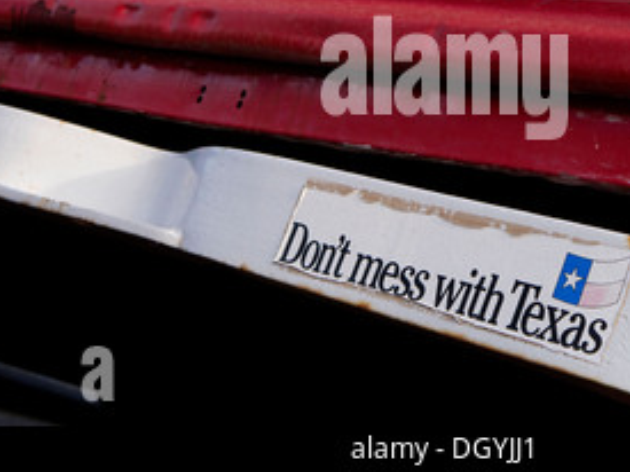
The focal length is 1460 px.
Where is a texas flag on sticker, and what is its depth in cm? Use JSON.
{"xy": [592, 282], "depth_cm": 133.6}
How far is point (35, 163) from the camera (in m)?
1.682
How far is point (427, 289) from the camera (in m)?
1.403
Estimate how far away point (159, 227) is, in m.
1.574
